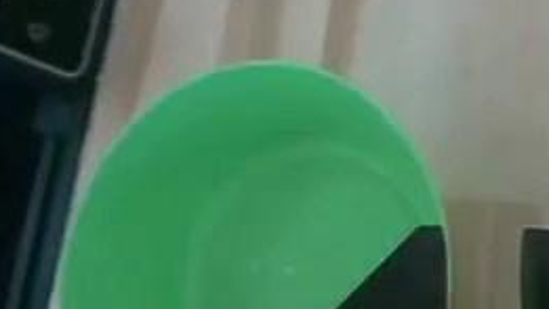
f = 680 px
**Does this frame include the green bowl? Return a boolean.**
true

